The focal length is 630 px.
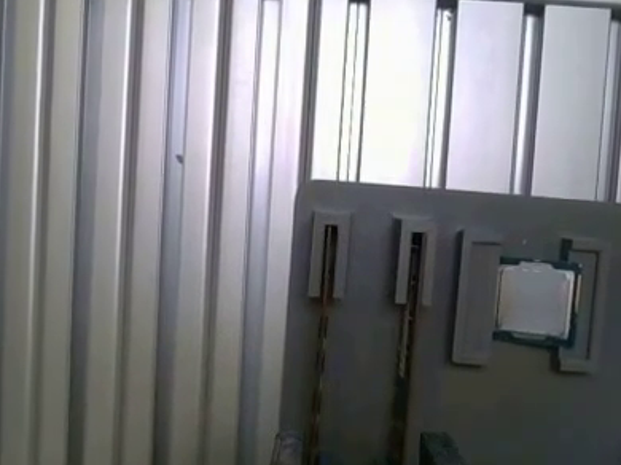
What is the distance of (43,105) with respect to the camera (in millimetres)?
290

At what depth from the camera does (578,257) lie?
0.27m

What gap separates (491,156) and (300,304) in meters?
0.11

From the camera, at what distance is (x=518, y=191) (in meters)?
0.28

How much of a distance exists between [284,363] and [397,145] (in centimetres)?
11.1

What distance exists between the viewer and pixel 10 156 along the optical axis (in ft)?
0.95

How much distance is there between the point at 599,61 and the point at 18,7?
0.26 m

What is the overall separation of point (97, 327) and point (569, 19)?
0.26 metres

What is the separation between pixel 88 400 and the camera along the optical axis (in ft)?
0.96

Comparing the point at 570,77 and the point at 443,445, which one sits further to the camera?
the point at 570,77

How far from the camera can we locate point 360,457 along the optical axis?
0.28m

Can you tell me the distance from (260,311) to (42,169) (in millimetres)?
119

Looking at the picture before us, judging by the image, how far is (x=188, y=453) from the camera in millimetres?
290

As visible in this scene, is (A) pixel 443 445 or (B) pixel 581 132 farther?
(B) pixel 581 132

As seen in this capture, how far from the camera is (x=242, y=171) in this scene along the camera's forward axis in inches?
11.35

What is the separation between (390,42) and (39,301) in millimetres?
200

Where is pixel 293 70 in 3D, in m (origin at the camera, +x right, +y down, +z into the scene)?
(-0.008, -0.073, 0.287)

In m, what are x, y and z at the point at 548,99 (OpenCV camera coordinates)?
(0.108, -0.060, 0.284)

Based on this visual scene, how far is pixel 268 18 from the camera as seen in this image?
0.29 metres

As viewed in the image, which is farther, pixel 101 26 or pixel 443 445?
pixel 101 26

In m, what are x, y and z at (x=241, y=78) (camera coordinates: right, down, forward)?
(-0.031, -0.069, 0.288)
